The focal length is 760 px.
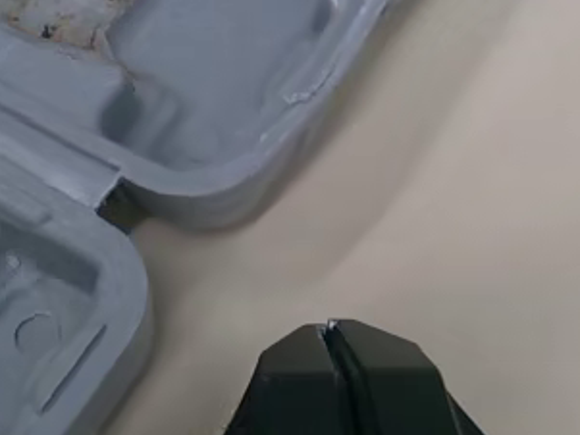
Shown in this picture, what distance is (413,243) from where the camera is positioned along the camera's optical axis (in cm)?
16.7

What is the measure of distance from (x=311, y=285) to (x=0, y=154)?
2.62 inches

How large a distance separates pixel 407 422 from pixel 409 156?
116 mm

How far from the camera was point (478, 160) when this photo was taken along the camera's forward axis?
178 millimetres

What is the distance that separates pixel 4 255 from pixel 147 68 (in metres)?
0.052

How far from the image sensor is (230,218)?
15.6 cm

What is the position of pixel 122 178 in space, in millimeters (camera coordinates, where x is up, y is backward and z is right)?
(7, -138, -31)

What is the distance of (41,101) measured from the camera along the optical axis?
0.147 meters

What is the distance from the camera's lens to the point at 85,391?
11.6 centimetres

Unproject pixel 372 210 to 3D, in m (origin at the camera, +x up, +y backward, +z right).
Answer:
(0.002, -0.170, 0.018)

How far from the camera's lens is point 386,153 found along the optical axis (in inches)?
6.94

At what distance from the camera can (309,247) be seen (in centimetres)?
16.3

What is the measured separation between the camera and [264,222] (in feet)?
0.539

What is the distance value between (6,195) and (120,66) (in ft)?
0.142

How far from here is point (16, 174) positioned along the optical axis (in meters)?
0.136

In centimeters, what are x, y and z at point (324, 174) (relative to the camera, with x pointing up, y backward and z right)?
(1.0, -17.2, 0.8)
